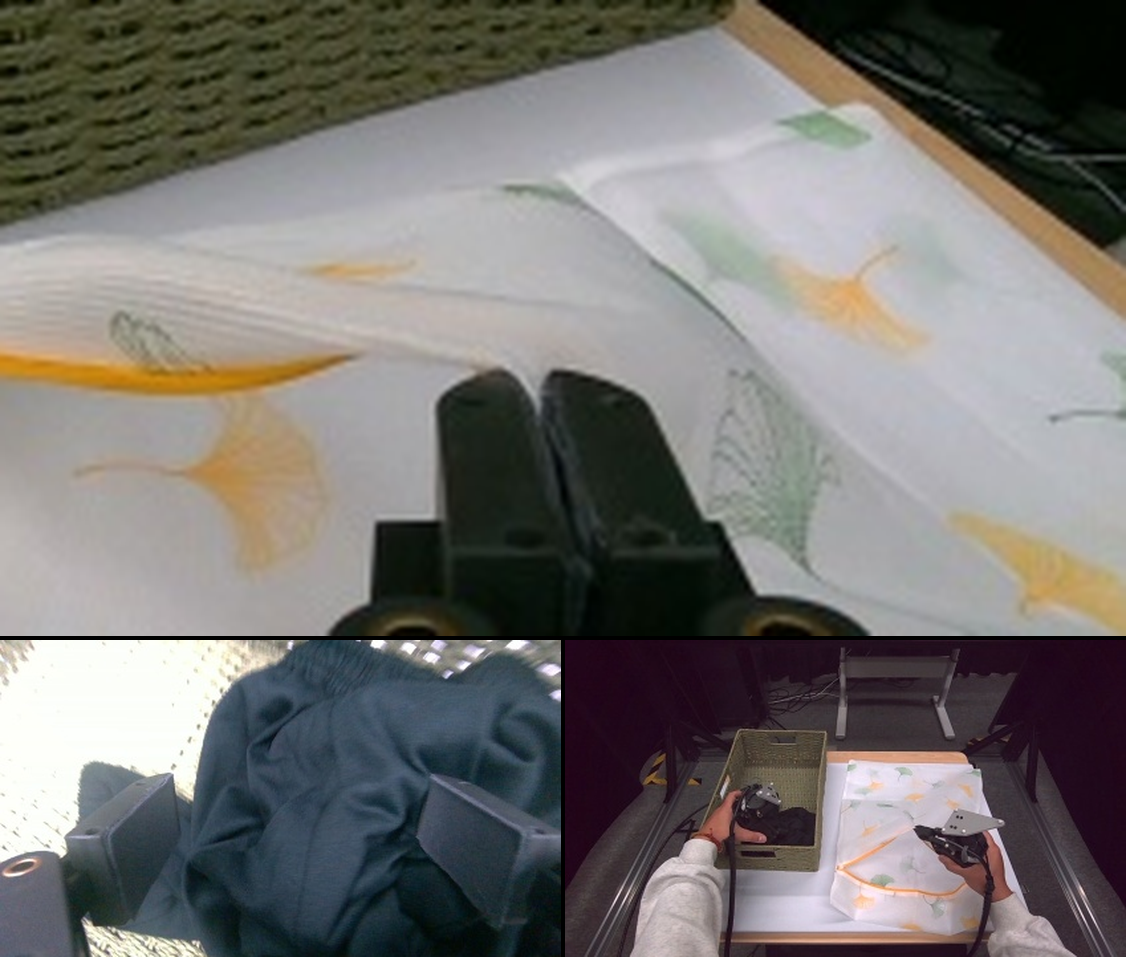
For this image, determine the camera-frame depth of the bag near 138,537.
240 millimetres.
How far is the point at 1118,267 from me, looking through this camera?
459 millimetres.
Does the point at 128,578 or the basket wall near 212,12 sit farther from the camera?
The basket wall near 212,12.
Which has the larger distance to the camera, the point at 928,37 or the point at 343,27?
The point at 928,37.
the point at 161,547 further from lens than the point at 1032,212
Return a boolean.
False
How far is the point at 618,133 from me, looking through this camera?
419 millimetres.
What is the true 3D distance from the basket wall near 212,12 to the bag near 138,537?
155 millimetres.
